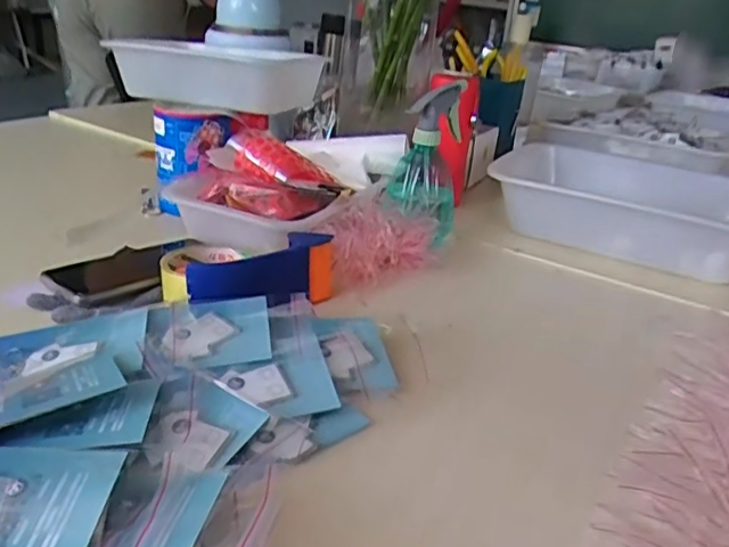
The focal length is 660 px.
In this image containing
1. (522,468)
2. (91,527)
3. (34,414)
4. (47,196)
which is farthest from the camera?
(47,196)

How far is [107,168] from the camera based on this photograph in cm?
105.2

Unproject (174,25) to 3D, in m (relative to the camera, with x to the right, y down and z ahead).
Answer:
(-0.556, -0.726, 1.923)

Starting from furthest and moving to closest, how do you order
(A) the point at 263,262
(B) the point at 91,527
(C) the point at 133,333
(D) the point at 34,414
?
1. (A) the point at 263,262
2. (C) the point at 133,333
3. (D) the point at 34,414
4. (B) the point at 91,527

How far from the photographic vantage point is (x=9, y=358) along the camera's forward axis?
1.598ft

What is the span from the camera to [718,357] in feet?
1.937

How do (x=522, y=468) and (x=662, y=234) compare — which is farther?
(x=662, y=234)

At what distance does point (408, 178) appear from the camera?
2.495 ft

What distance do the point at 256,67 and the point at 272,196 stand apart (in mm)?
162

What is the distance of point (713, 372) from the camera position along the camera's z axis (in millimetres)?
570

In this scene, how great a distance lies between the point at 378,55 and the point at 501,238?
10.90 inches

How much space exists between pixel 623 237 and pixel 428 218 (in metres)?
0.235

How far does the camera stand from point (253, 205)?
0.674m

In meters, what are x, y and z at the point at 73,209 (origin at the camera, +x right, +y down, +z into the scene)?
(-0.457, -0.101, 1.030)

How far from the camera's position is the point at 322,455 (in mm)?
428

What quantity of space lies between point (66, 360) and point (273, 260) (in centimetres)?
18.6

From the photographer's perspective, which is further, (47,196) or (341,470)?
(47,196)

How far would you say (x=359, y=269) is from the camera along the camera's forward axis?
0.655 meters

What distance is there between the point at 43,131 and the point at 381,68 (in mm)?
672

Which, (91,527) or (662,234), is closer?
(91,527)

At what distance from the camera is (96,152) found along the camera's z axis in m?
1.079

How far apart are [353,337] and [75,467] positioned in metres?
0.224

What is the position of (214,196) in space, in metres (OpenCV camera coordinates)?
(-0.161, -0.083, 0.707)
